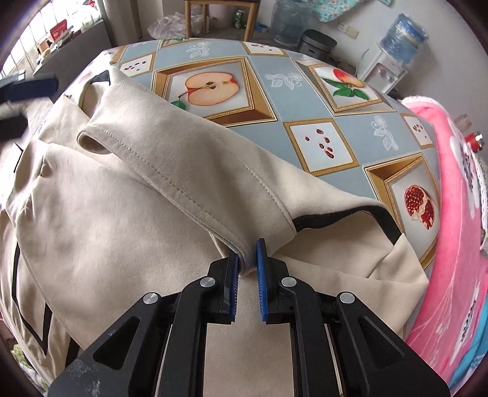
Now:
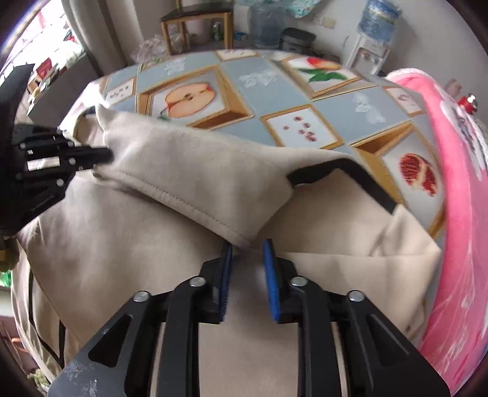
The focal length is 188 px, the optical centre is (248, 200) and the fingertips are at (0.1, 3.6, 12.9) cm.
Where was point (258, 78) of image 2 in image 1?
[284, 80]
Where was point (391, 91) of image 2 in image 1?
[408, 119]
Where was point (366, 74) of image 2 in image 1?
[386, 98]
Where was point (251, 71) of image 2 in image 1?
[278, 71]
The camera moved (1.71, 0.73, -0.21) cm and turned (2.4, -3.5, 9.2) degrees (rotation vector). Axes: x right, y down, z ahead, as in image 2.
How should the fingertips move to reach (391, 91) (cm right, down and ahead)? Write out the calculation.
In image 1: (408, 119)
Lens distortion: too large to triangulate
Estimated depth ≈ 15.4 cm
Right of the camera ≈ 18.1 cm
Down from the camera ≈ -13.7 cm
Offset = (right, down, depth) - fingertips = (18.1, -13.7, 15.4) - (0.1, 3.6, 12.9) = (18.0, -17.3, 2.5) cm
Between the fingers? no
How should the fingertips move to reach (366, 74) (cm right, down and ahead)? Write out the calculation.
In image 1: (386, 98)
Lens distortion: too large to triangulate
Estimated depth ≈ 17.3 cm
Right of the camera ≈ 15.8 cm
Down from the camera ≈ -16.9 cm
Offset = (right, down, depth) - fingertips = (15.8, -16.9, 17.3) - (0.1, 3.6, 12.9) = (15.7, -20.5, 4.4) cm
Between the fingers? no
